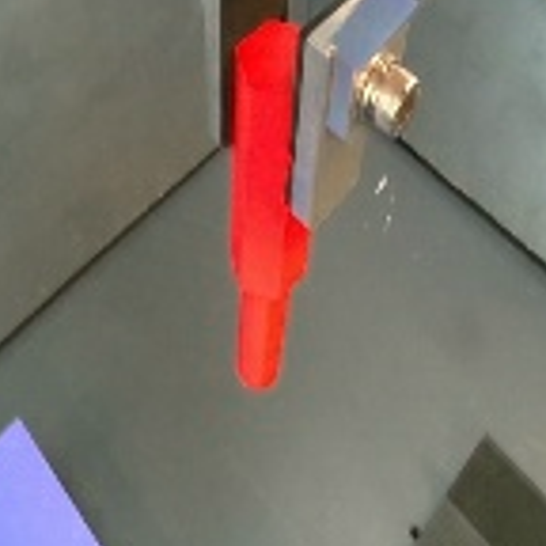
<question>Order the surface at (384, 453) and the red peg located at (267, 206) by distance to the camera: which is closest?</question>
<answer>The red peg located at (267, 206).</answer>
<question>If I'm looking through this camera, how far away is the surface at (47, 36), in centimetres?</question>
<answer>About 41.8 centimetres from the camera.</answer>
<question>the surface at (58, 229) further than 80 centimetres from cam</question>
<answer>No.</answer>
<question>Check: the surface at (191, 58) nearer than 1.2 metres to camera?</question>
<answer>Yes.</answer>
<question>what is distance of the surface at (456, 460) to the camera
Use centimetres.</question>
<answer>Maybe 40.6 centimetres.</answer>
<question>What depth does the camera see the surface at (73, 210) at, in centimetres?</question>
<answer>It's 43.7 centimetres away.</answer>
